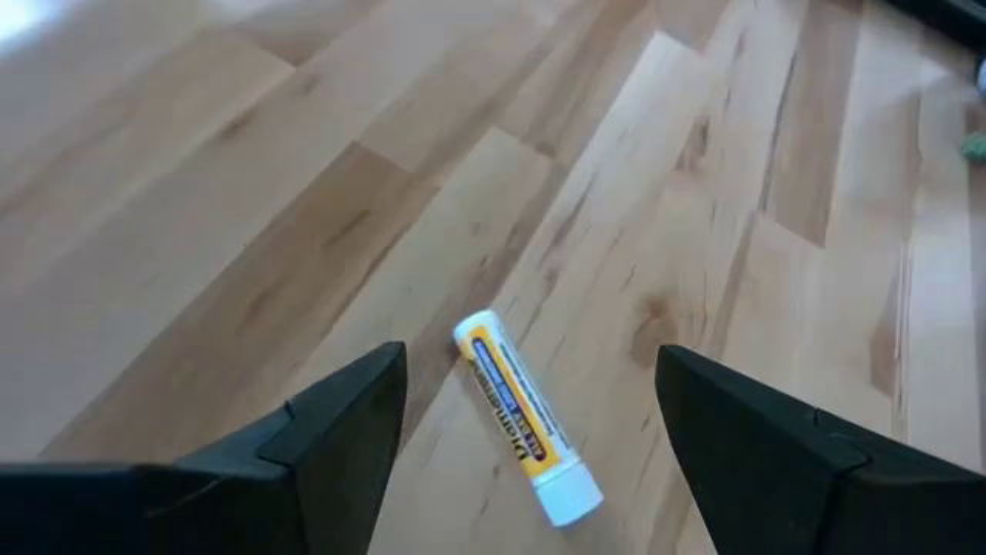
Input: What is the depth value of the small bottle at <570, 495>? In centimetres, please. Just the number.
Output: 16.3
Input: will need to grip the small bottle at <570, 495>, how wide is it
In centimetres, please. Just the number.
Output: 1.8
Input: Estimate the physical length of the small bottle at <570, 495> from the picture. In centimetres, please. Just the number.
Output: 7.5
